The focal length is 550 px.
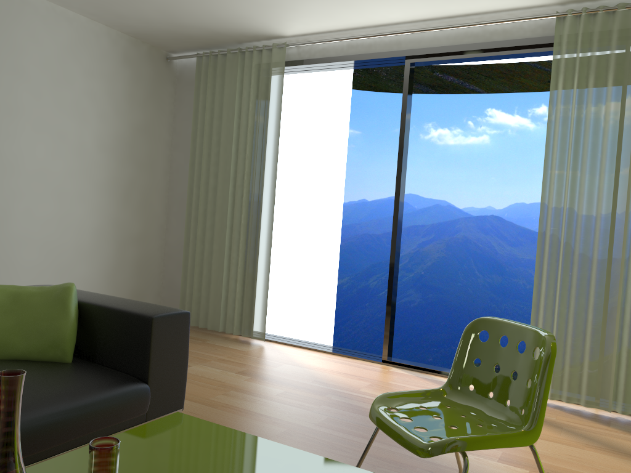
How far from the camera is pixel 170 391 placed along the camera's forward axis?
2.50 m

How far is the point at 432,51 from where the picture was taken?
4162 mm

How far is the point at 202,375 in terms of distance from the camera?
144 inches

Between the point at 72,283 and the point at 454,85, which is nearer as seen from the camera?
the point at 72,283

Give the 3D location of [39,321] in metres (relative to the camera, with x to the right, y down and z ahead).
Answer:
(-1.23, 0.38, 2.43)

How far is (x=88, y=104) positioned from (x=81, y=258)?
1.30 metres

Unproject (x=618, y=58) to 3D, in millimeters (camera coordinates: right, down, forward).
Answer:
(1908, -1118, 3436)

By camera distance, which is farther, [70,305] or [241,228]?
[241,228]

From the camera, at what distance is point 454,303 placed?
10.2m

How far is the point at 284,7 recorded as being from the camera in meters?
4.00

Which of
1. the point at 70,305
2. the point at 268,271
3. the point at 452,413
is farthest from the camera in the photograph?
the point at 268,271

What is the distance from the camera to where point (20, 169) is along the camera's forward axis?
4.14 meters

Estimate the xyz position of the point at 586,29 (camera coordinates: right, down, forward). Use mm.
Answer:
(1762, -1346, 3548)

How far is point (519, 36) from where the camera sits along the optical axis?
12.7 feet

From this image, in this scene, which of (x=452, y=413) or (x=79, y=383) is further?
(x=79, y=383)

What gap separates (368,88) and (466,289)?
13.8 feet

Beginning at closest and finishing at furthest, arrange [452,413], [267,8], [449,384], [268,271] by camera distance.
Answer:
1. [452,413]
2. [449,384]
3. [267,8]
4. [268,271]

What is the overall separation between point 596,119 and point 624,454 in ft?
6.61

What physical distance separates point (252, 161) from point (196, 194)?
686 millimetres

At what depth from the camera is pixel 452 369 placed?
2.19m

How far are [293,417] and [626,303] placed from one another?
219 centimetres

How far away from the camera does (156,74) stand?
5229mm

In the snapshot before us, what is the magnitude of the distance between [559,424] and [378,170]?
7.65 meters
